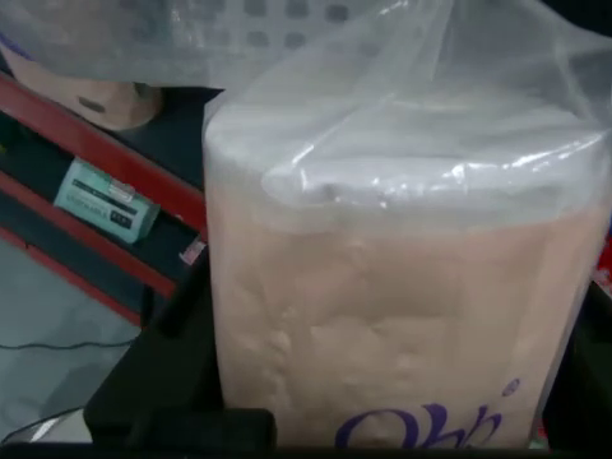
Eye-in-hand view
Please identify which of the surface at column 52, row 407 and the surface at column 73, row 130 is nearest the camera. surface at column 73, row 130
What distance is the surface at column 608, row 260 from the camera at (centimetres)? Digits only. 26.9
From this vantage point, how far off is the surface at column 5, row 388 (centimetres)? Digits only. 123.5
